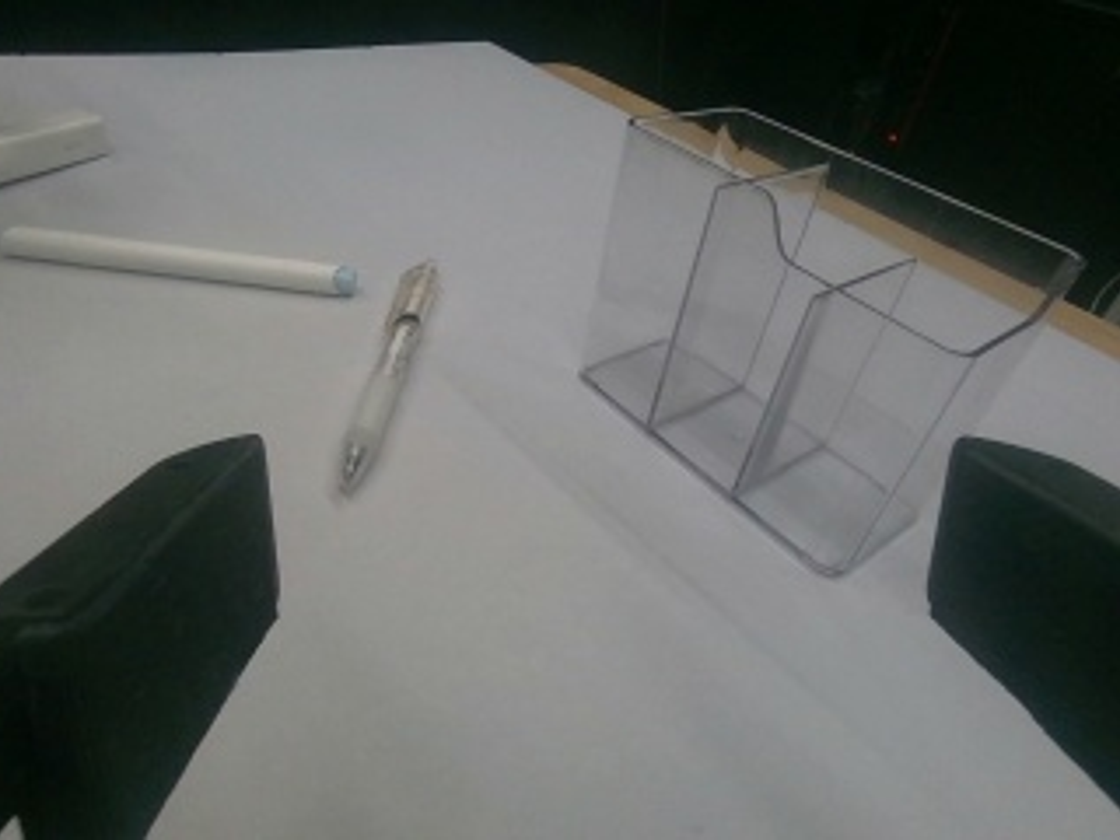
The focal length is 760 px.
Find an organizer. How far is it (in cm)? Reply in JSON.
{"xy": [824, 302], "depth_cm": 20.4}
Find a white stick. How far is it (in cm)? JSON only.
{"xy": [54, 246], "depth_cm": 31.1}
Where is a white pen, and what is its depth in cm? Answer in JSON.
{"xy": [414, 295], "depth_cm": 32.4}
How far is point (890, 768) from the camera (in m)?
0.19
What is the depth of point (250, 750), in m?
0.17
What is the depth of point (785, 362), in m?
0.22
